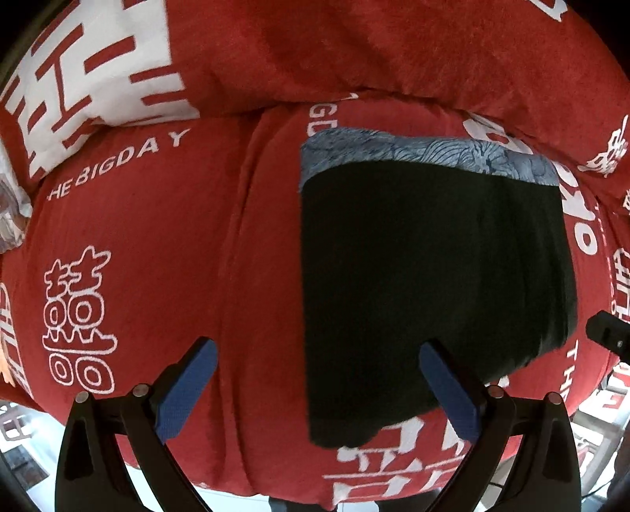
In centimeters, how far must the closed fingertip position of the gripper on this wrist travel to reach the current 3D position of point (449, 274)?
8.6

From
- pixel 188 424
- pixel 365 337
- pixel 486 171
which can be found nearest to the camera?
pixel 365 337

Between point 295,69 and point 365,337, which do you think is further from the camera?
point 295,69

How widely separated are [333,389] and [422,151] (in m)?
0.16

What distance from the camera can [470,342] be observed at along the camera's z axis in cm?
12.8

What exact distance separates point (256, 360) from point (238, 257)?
96mm

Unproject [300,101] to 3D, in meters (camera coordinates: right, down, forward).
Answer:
(-0.019, -0.193, 0.232)

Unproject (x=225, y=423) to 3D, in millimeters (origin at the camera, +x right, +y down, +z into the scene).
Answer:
(-90, 151, 191)

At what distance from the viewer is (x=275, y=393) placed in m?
0.19

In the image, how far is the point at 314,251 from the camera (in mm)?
138

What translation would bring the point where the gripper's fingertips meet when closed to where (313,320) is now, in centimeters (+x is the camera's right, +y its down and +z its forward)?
(-0.2, -0.7, 0.0)

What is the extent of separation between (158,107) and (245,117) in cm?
11.3

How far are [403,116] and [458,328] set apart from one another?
24.6 cm

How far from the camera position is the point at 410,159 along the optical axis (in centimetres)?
13.7

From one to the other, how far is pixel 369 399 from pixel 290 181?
20.1cm

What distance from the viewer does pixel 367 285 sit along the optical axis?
130mm

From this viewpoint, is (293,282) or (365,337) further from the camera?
(293,282)

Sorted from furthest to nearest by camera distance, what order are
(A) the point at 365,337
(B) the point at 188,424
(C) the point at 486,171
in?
(B) the point at 188,424, (C) the point at 486,171, (A) the point at 365,337

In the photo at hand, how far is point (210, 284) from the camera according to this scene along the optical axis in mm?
214

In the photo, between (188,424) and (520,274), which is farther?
(188,424)

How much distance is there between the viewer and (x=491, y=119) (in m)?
0.24

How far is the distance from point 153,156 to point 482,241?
341 mm

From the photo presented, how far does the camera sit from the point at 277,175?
232 mm

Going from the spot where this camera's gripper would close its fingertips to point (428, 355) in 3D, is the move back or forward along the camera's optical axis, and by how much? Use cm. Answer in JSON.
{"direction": "back", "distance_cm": 3.2}

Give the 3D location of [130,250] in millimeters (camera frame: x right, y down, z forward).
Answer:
(-196, -19, 201)

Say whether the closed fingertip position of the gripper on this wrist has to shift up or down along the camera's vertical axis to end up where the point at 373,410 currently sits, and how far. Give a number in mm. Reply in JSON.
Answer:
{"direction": "down", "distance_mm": 47}

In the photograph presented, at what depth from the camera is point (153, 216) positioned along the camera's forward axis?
212 mm
